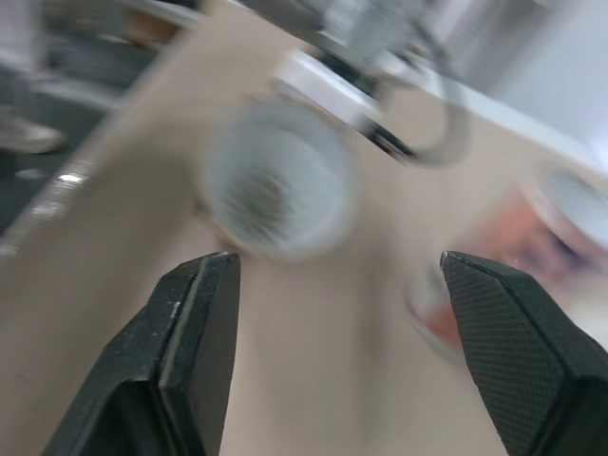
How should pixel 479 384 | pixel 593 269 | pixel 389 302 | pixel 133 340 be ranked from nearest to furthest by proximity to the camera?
pixel 133 340 < pixel 479 384 < pixel 593 269 < pixel 389 302

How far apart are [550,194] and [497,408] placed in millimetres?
187

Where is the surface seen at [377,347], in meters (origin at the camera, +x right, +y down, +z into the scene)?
(0.053, 0.087, 0.270)

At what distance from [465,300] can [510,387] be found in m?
0.02

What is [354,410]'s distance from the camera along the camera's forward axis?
234 millimetres

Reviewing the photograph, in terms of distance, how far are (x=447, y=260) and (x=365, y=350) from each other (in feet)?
0.59

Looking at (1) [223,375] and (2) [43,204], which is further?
(2) [43,204]

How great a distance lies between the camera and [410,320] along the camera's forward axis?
0.971 ft

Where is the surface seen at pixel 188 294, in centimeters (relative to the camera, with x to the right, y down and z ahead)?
(-2.2, 1.3, 7.1)

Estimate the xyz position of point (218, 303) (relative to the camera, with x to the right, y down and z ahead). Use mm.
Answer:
(-17, 15, 73)

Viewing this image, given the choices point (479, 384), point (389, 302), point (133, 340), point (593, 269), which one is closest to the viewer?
point (133, 340)

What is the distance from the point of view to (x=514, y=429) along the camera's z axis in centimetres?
6.8

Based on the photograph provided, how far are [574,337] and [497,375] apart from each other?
0.02 metres

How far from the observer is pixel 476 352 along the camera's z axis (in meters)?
0.08

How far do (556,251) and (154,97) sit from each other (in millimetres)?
345

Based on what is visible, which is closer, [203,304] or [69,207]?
[203,304]

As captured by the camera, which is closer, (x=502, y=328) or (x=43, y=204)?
(x=502, y=328)

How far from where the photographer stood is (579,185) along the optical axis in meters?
0.23

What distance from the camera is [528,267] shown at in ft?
0.73

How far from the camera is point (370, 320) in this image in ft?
0.93

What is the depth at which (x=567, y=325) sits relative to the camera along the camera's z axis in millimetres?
65

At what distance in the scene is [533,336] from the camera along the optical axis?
6.4cm
